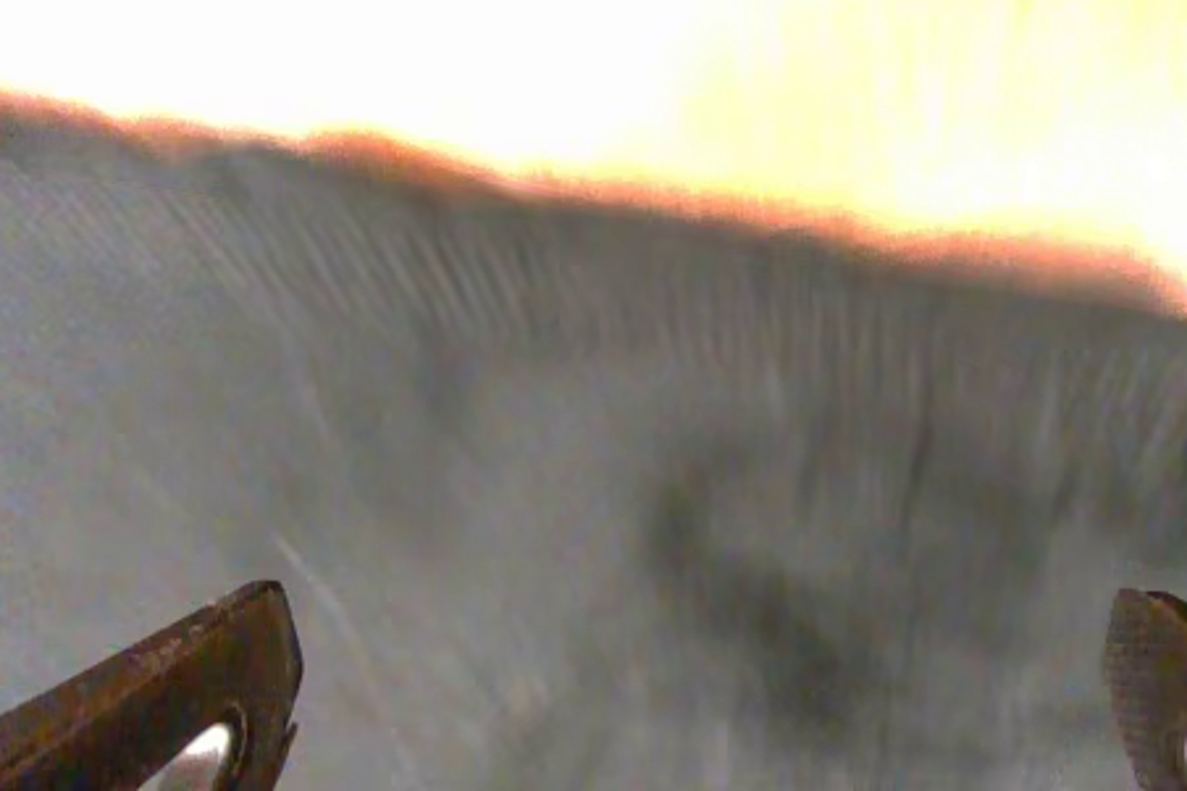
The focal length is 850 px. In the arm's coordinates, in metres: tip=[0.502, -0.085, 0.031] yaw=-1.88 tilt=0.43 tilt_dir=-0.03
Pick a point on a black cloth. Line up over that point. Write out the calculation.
Black cloth: at (702, 497)
Going straight down, the gripper lands at: (751, 534)
Gap right in the picture ~ -0.008 m
Gap up in the picture ~ 0.006 m
Picture right, in the arm's axes = (cos(yaw), sin(yaw)) = (cos(-1.88), sin(-1.88)) = (-0.304, -0.953)
Picture up, in the arm's axes = (-sin(yaw), cos(yaw)) = (0.953, -0.304)
Move = gap right * picture right + gap up * picture up = -0.008 * (-0.304, -0.953) + 0.006 * (0.953, -0.304) = (0.008, 0.006) m
Target = tip + move = (0.502, -0.085) + (0.008, 0.006) = (0.510, -0.079) m
Distance to move = sqrt(0.008**2 + 0.006**2) = 0.010 m
Already lined up (within 0.02 m)? 0.010 < 0.02, so yes
